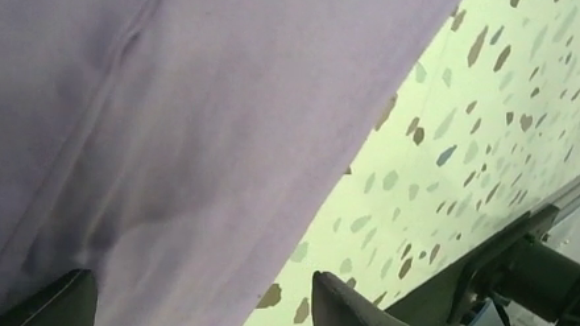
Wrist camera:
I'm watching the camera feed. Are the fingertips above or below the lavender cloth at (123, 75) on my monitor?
The fingertips appear below the lavender cloth at (123, 75) in the photo.

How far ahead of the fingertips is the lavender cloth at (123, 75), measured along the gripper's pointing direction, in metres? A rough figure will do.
Along where the gripper points, the separation between its tips and the lavender cloth at (123, 75) is 0.03 m.

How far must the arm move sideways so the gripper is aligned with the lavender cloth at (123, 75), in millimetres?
Measured sideways from the fingers, the position of the lavender cloth at (123, 75) is 19 mm left.

